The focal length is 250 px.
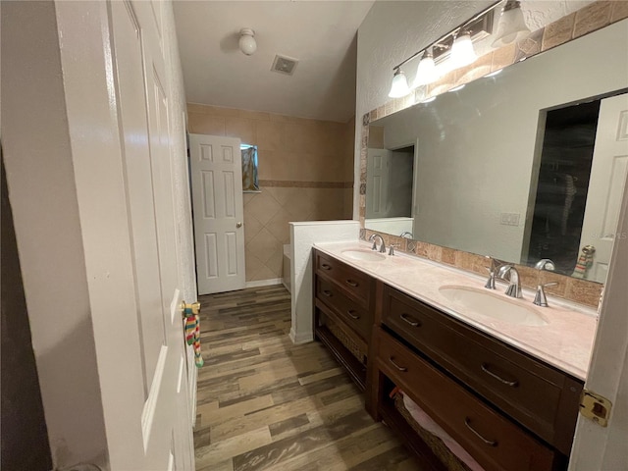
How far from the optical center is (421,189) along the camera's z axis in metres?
1.65

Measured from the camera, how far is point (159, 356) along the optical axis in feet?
1.60

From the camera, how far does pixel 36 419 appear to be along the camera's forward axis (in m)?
0.21

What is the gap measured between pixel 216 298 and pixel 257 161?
5.80 feet

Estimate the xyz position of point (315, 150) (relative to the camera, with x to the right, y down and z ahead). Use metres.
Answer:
(0.02, -1.18, 3.51)

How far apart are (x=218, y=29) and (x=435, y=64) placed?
1.72 m

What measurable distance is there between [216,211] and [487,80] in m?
2.75

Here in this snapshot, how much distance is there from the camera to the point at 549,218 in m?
1.04

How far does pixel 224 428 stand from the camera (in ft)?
4.50

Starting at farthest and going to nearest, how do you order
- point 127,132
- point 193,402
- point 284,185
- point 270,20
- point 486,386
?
point 284,185
point 270,20
point 193,402
point 486,386
point 127,132

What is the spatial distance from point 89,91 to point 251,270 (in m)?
3.30

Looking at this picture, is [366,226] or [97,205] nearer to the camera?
[97,205]

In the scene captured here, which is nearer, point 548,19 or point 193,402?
point 548,19

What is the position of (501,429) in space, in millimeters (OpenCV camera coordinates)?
(587, 605, 792)

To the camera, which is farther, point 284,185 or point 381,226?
point 284,185

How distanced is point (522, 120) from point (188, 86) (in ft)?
9.48

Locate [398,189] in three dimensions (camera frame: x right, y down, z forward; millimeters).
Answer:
(613, -329, 1830)

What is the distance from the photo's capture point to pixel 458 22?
4.42 feet

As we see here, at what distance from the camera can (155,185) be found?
0.52m

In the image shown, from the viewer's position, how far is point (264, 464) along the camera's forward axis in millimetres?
1195

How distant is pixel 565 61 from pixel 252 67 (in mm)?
2366

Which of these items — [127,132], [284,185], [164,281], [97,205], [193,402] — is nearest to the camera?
[97,205]

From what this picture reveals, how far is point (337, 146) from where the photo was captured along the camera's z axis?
362cm
